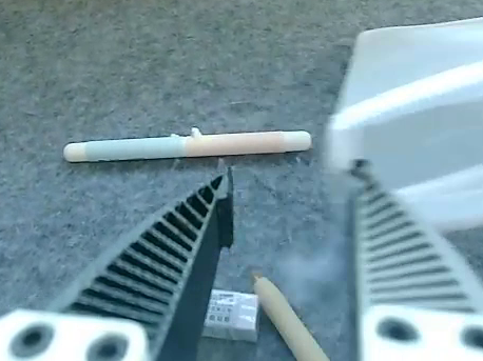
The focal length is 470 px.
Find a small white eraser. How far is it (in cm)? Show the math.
Pixel: (230, 312)
Endpoints: (229, 339), (234, 292)
Apparent span = sqrt((234 - 229)^2 + (339 - 292)^2) = 47 px
True span ≈ 1.9 cm
Depth = focal length * true span / apparent span = 470 * 1.9 / 47 = 19.0 cm
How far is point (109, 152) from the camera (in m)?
0.275
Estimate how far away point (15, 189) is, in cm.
26.8
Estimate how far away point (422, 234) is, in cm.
10.0
